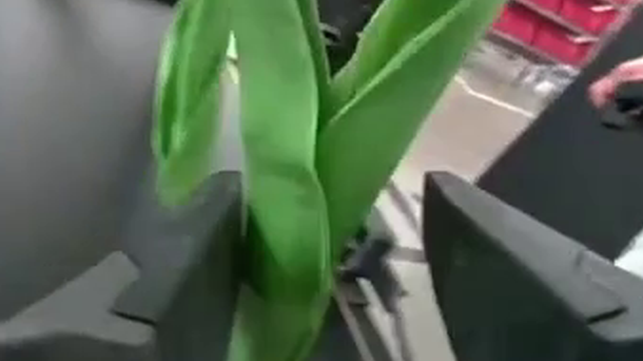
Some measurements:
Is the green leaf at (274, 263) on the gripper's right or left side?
Left.
